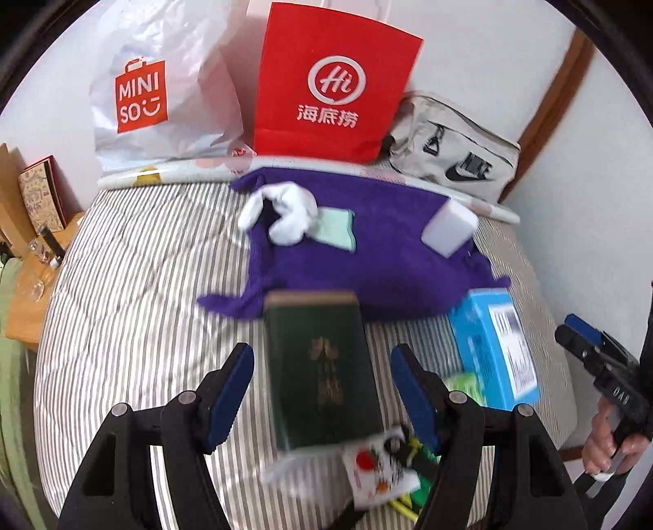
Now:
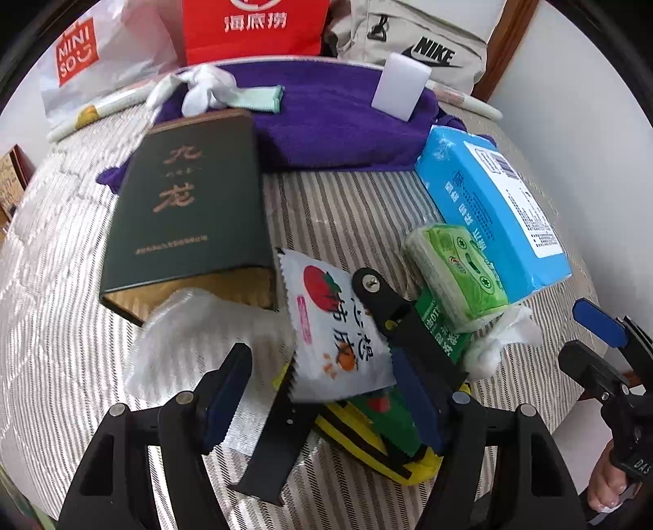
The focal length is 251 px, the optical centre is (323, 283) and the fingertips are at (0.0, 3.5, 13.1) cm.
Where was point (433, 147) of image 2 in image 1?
[466, 309]
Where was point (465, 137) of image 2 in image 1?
[490, 299]
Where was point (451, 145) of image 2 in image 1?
[480, 314]
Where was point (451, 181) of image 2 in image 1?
[473, 338]
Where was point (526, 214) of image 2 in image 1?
[516, 364]
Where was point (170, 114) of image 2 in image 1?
[260, 236]
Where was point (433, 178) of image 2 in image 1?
[460, 329]
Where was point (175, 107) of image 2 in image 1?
[264, 228]
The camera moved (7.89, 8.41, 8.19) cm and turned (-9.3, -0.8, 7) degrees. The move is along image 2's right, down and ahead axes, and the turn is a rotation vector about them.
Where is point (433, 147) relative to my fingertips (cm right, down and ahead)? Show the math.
In image 1: (466, 309)
Lens distortion: too large to triangulate
Depth ≈ 17.8 cm
Right of the camera ≈ 9.5 cm
Down from the camera ≈ -11.7 cm
Offset = (right, down, depth) - fingertips = (9.5, -11.7, 17.8) - (0.0, 3.5, 13.1) = (9.5, -15.2, 4.7) cm
Is that point where the fingertips would close? no
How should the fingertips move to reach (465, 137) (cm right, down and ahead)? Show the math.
In image 1: (490, 299)
Lens distortion: too large to triangulate
Depth ≈ 16.8 cm
Right of the camera ≈ 12.6 cm
Down from the camera ≈ -12.9 cm
Offset = (right, down, depth) - fingertips = (12.6, -12.9, 16.8) - (0.0, 3.5, 13.1) = (12.6, -16.4, 3.7) cm
Is that point where the fingertips would close? no
